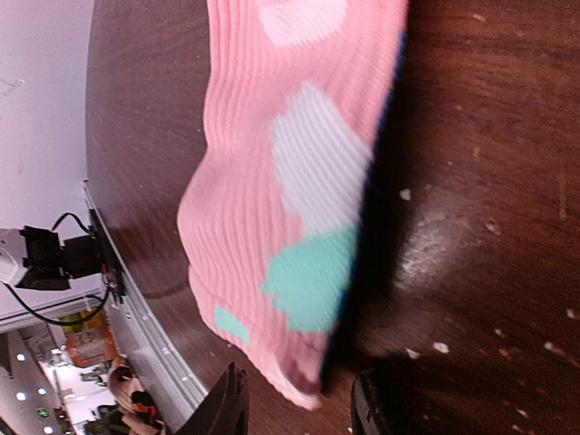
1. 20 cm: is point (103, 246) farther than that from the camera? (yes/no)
yes
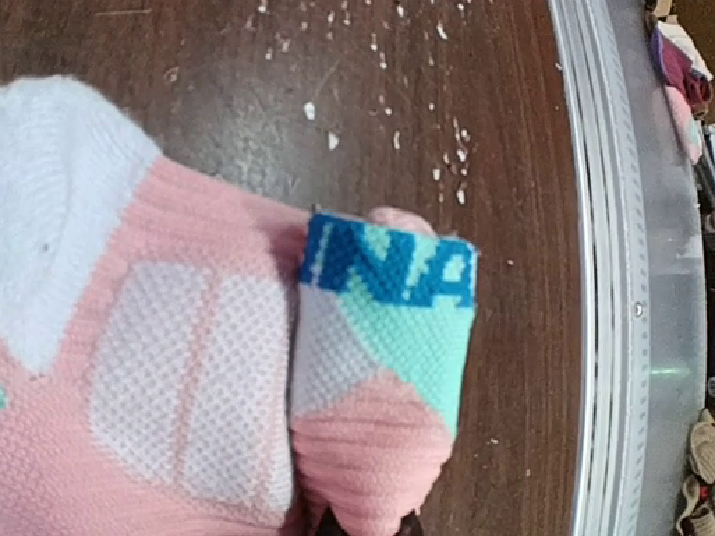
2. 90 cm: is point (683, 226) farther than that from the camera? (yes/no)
no
